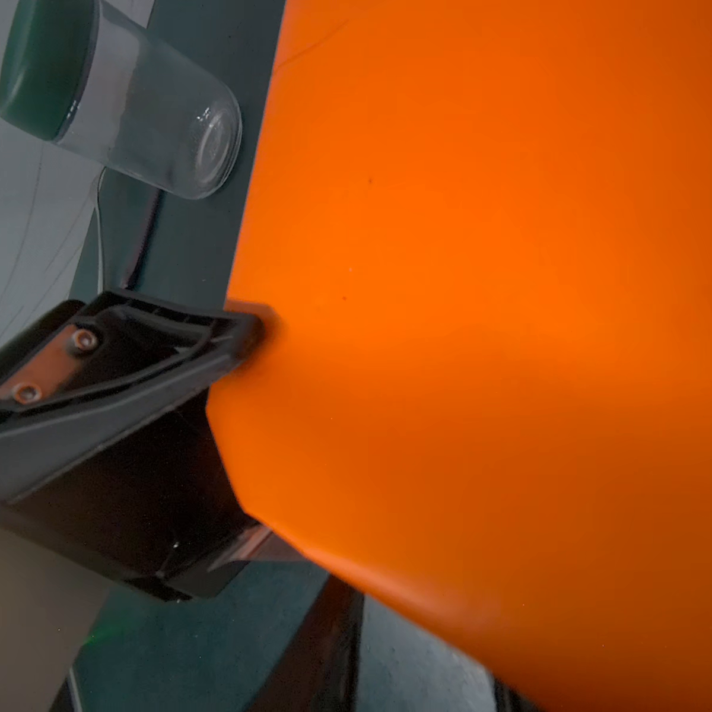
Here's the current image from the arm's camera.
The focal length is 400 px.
If the camera turned away from the paper at (546, 308) by mistake, from which edge of the view would the paper at (546, 308) leave, right or left?
Options: right | left
-> right
If the hand sits mid-frame, which side of it, left or right, has more room to spare because of the green lid at (49, 69)?
Options: left | right
-> right
